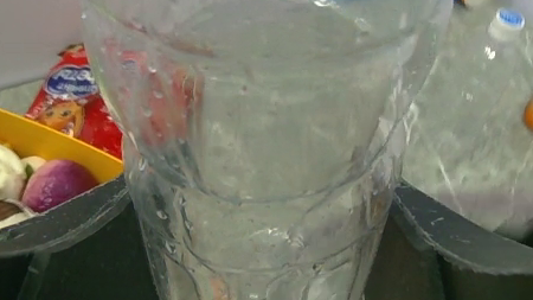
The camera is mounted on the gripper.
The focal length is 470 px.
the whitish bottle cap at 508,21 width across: 3.0cm
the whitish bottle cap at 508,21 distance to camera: 47.0cm
